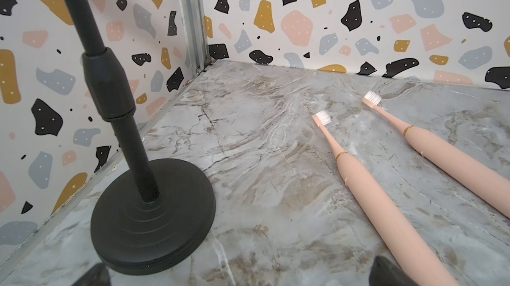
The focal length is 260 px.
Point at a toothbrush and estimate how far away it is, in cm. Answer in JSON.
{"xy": [414, 255], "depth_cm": 18.3}
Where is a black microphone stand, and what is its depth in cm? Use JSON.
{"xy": [153, 216], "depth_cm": 22.6}
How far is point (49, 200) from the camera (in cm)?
30.8
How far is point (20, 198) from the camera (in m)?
0.277
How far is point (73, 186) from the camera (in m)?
0.335
